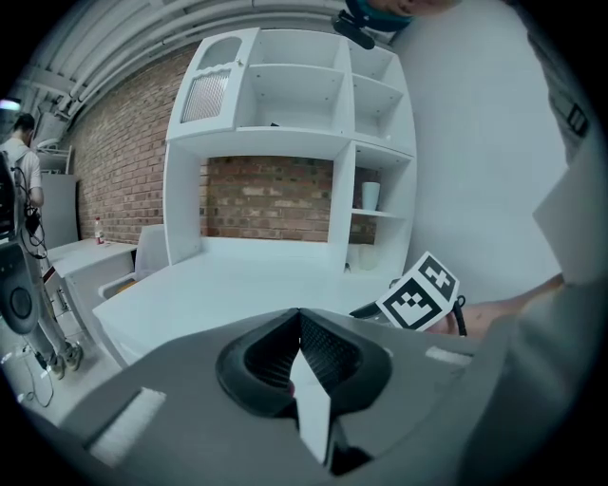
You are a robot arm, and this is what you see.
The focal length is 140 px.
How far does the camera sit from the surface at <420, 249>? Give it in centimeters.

76.4 cm

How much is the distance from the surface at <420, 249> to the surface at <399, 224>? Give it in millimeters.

409 mm

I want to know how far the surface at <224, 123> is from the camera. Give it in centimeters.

37.1 cm

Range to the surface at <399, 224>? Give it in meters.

0.558 m

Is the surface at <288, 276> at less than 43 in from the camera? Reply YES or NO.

YES

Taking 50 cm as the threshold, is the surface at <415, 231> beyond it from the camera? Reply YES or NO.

YES

